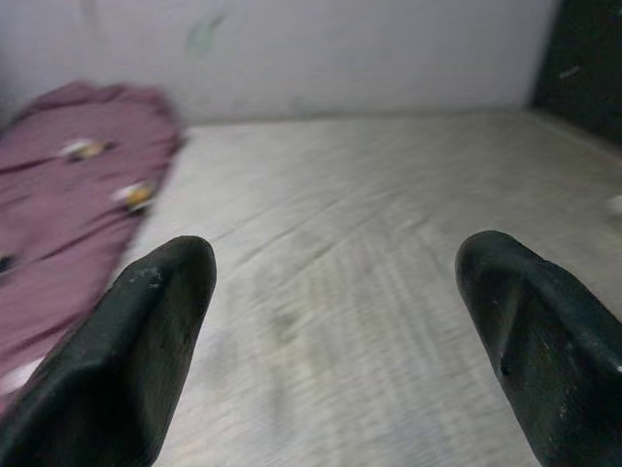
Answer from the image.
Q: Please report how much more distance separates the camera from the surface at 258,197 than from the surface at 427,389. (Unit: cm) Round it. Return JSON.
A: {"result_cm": 41}
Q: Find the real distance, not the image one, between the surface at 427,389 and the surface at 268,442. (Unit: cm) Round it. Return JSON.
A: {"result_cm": 20}
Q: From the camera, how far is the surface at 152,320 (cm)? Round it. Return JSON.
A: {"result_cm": 7}
